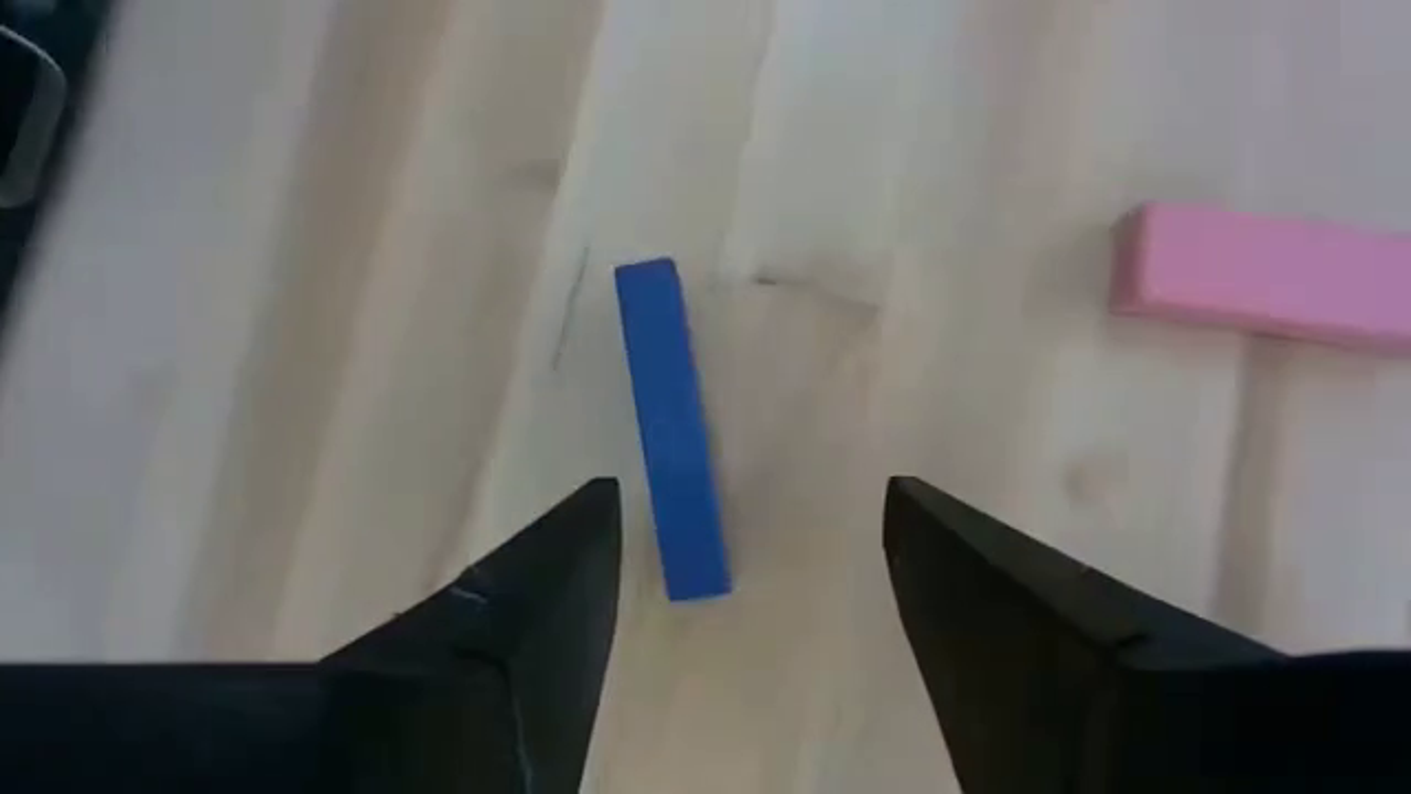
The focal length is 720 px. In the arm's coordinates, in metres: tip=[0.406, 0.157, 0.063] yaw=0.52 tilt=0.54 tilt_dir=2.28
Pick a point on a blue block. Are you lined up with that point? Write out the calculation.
Blue block: at (673, 431)
Going straight down, the gripper lands at: (776, 515)
Gap right in the image ≈ -0.021 m
Gap up in the image ≈ 0.017 m
Image right, in the arm's axes = (cos(yaw), sin(yaw)) = (cos(0.52), sin(0.52)) = (0.868, 0.497)
Image up, in the arm's axes = (-sin(yaw), cos(yaw)) = (-0.497, 0.868)
Move = gap right × image right + gap up × image up = -0.021 × (0.868, 0.497) + 0.017 × (-0.497, 0.868) = (-0.027, 0.004) m
Goal = tip + move = (0.406, 0.157) + (-0.027, 0.004) = (0.379, 0.161) m
Distance to move = √((-0.027)² + 0.004²) = 0.027 m
Lined up (within 0.02 m)? 0.027 ≥ 0.02, so no
